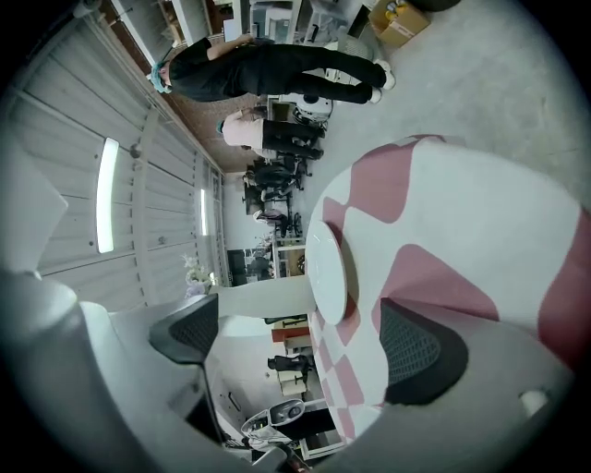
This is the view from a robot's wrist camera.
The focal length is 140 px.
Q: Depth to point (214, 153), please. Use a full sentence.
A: Point (214, 153) is at a depth of 338 centimeters.
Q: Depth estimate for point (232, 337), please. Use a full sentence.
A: The distance between the lens and point (232, 337) is 282 centimeters.
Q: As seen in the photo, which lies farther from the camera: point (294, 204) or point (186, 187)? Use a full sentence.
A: In this photo, of point (294, 204) and point (186, 187), the more distant one is point (294, 204).
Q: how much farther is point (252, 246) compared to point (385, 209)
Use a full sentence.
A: The depth gap between point (385, 209) and the farther point (252, 246) is 477 centimeters.
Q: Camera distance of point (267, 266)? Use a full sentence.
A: The depth of point (267, 266) is 259 centimeters.
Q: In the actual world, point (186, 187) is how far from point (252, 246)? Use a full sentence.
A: The real-world distance between point (186, 187) and point (252, 246) is approximately 280 centimeters.
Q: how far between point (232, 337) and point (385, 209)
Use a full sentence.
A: The distance separating point (232, 337) and point (385, 209) is roughly 414 centimeters.
